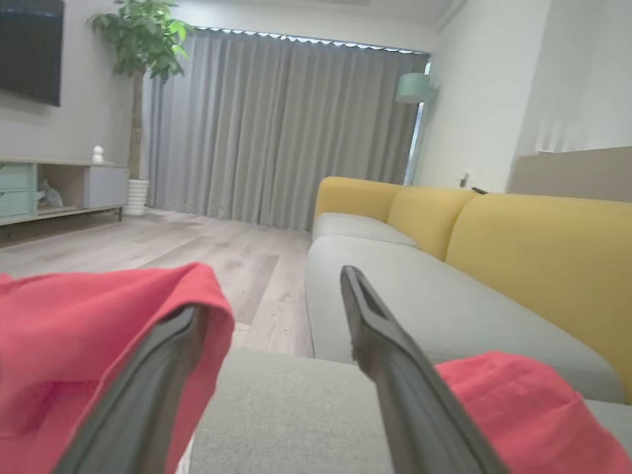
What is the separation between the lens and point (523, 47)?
1.95 metres

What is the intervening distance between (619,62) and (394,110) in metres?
2.23

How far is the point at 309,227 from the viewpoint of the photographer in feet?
12.57

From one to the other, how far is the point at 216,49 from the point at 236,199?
167.9cm

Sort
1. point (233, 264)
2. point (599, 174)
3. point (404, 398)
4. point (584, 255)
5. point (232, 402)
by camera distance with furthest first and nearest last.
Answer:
point (233, 264) > point (599, 174) > point (584, 255) > point (232, 402) > point (404, 398)

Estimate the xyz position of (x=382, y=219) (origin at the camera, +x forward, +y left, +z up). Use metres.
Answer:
(2.947, -0.579, 0.152)

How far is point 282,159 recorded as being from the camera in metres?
3.74

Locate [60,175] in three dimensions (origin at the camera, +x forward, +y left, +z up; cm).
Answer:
(214.3, 187.7, 46.4)

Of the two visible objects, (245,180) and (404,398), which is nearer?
(404,398)

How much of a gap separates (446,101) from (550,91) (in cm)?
124.4

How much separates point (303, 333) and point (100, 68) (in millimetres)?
2948

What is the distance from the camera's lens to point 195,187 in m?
3.73

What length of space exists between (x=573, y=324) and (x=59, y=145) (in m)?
3.17

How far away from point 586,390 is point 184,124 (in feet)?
12.99

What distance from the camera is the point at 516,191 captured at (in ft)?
5.95

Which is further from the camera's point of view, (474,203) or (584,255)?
(474,203)

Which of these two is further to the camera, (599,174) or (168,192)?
(168,192)

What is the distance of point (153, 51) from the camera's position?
2752 mm

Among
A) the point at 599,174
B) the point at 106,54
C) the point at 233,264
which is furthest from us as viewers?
the point at 106,54

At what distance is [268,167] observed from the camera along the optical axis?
374.4 cm

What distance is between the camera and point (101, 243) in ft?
6.45

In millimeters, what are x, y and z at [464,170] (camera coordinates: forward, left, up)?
(2409, -1031, 462)

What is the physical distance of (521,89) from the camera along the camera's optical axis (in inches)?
75.33
